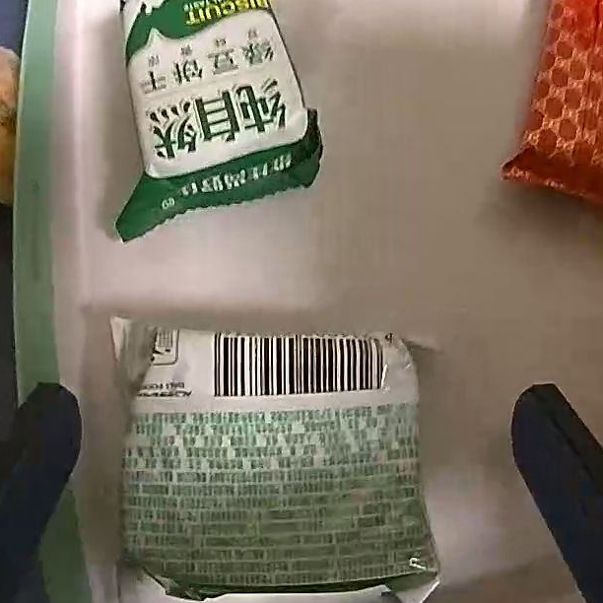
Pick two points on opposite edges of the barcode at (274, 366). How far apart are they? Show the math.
True size: about 3.2 cm
Edges: (215, 366), (382, 366)
Apparent size = 382 - 215 = 167 px
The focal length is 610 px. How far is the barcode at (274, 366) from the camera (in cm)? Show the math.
Distance from the camera = focal length * true size / apparent size = 610 * 3.2 / 167 = 11.7 cm
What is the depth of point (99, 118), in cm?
17.2
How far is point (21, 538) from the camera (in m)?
0.076
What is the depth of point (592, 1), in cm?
16.7
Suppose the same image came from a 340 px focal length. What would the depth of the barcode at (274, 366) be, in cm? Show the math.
Distance from the camera = focal length * true size / apparent size = 340 * 3.2 / 167 = 6.5 cm
